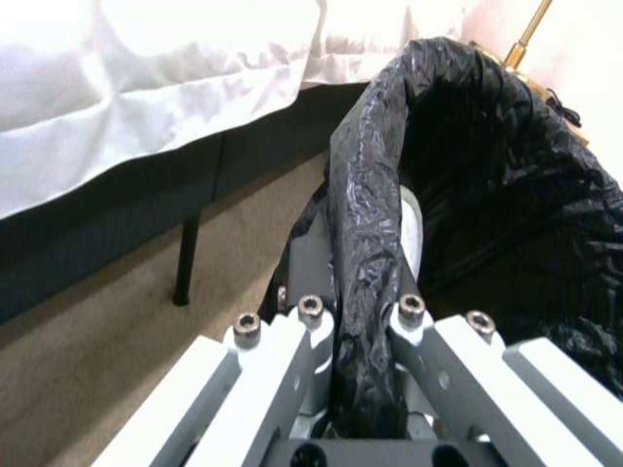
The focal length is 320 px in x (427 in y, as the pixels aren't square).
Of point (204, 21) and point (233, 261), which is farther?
point (233, 261)

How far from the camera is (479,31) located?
1036mm

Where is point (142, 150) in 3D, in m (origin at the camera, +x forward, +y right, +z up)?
(0.222, -0.117, 0.043)

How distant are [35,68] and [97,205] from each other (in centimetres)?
16.8

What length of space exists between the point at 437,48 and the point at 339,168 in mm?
82

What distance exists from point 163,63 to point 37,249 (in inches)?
6.66

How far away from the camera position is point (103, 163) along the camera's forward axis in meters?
0.200

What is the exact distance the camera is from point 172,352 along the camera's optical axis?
514mm

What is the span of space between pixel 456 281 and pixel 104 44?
249 millimetres

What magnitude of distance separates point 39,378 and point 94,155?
0.373 meters

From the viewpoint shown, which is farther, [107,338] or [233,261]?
[233,261]

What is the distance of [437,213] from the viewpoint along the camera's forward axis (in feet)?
0.729

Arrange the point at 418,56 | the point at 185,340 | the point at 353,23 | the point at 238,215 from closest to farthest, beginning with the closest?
the point at 418,56, the point at 353,23, the point at 185,340, the point at 238,215

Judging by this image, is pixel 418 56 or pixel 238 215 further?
pixel 238 215

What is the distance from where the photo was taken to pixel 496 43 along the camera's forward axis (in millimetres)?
1020

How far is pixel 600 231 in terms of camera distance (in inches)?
7.29

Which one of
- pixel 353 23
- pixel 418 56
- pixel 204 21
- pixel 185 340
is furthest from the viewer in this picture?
pixel 185 340

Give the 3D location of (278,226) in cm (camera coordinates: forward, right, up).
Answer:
(80.9, -7.7, 1.1)

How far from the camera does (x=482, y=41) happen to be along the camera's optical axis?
104.2 cm

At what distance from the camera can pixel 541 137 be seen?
0.607 ft

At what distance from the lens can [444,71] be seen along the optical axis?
6.31 inches

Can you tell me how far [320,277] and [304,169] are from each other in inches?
37.25

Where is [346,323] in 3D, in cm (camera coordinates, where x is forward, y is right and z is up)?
(9.2, 1.1, -2.0)
